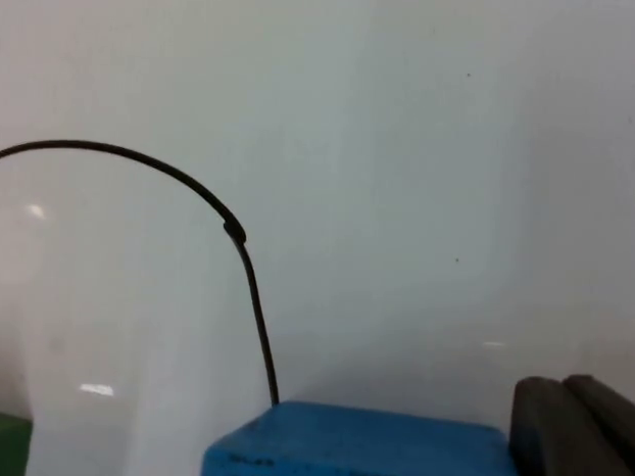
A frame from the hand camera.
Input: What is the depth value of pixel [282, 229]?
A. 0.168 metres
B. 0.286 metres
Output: A
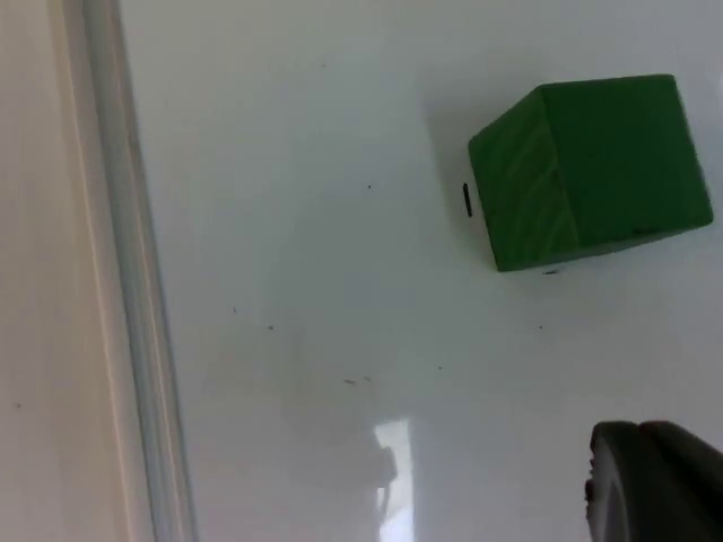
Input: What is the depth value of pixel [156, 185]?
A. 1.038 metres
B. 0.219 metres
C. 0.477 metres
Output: B
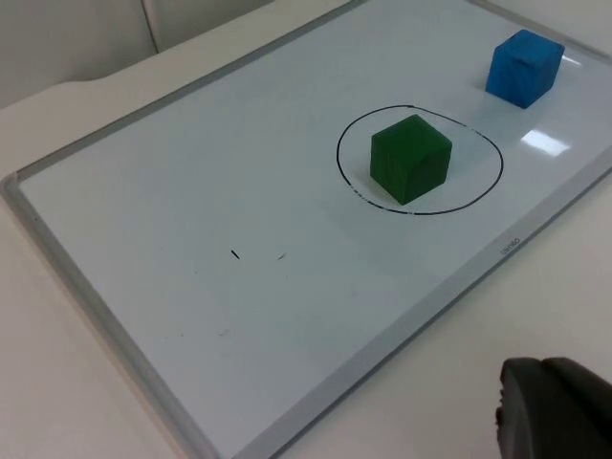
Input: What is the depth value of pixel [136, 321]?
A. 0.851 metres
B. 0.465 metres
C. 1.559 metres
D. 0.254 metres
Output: B
